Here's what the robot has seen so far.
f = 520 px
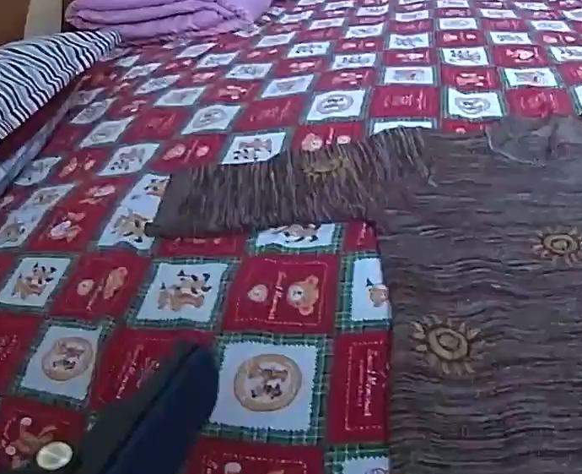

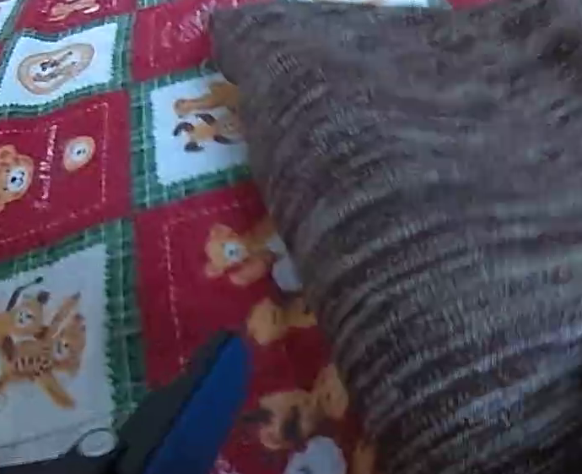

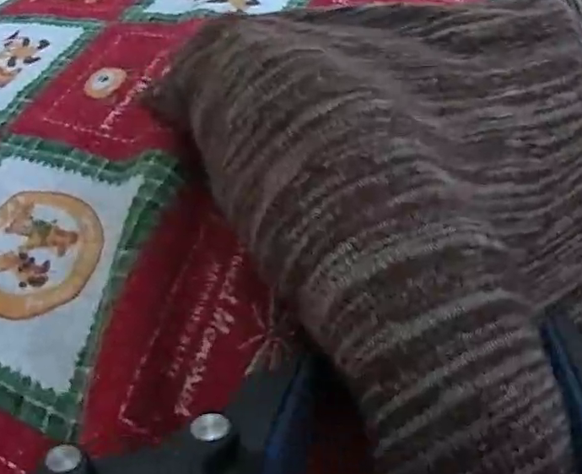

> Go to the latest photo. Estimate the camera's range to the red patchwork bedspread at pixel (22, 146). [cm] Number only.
17.7
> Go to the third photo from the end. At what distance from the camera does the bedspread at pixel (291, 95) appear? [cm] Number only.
74.6
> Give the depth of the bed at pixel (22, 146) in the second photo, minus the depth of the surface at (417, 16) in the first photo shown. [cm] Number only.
-77.5
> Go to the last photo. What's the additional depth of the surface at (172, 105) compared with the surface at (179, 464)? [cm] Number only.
8.7
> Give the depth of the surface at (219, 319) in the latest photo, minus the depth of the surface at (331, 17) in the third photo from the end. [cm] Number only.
-97.5
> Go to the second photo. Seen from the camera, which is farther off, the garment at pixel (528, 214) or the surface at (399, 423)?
garment at pixel (528, 214)
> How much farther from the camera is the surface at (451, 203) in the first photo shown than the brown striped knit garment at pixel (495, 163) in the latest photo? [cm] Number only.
34.2
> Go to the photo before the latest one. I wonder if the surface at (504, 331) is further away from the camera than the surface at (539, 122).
Nope
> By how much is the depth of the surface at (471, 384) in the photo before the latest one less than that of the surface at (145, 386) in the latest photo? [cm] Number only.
2.0
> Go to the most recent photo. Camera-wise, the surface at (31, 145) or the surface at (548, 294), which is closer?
surface at (548, 294)
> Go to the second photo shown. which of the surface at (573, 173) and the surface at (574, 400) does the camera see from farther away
surface at (573, 173)
